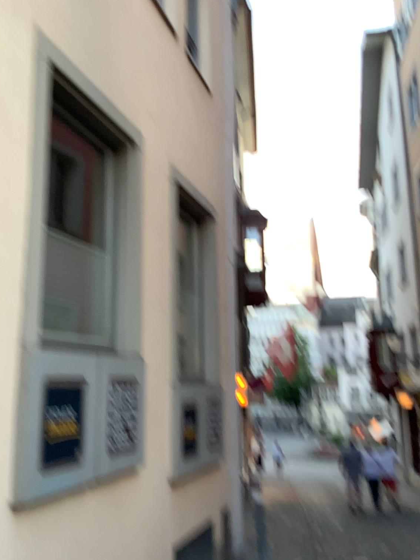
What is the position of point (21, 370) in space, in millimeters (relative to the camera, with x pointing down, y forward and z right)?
(426, 2764, -890)

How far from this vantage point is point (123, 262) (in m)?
4.13

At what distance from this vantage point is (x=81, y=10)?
363cm

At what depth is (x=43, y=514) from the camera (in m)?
2.93

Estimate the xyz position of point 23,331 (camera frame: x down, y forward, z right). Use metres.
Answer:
(0.25, 2.80, -0.89)

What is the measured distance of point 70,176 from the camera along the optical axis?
3.86 metres

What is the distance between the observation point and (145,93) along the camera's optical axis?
4.57 metres

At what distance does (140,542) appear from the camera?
4082mm

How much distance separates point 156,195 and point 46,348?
6.50 ft

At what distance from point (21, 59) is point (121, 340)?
193 cm

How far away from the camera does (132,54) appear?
4373 millimetres

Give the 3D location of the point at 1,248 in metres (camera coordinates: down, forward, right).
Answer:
(-0.15, 2.71, -0.97)

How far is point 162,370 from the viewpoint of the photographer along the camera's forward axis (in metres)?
4.60

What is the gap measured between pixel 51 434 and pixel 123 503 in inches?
44.0

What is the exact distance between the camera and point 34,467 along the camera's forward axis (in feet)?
9.24

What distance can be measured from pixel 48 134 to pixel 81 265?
87 centimetres
